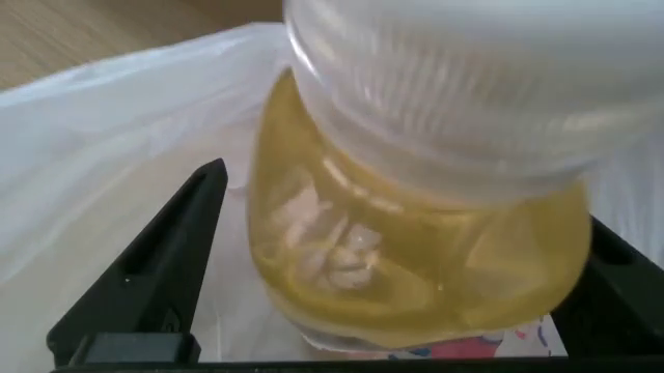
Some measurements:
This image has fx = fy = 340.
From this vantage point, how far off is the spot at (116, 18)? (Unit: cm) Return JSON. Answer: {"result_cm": 27}
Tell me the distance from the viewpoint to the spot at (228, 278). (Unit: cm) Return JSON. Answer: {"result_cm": 18}
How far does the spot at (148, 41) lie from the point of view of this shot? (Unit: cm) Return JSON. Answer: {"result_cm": 26}
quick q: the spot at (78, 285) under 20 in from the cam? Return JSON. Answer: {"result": true}
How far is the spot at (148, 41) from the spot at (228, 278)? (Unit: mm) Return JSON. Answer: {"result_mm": 201}
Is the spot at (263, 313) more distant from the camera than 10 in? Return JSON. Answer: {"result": false}
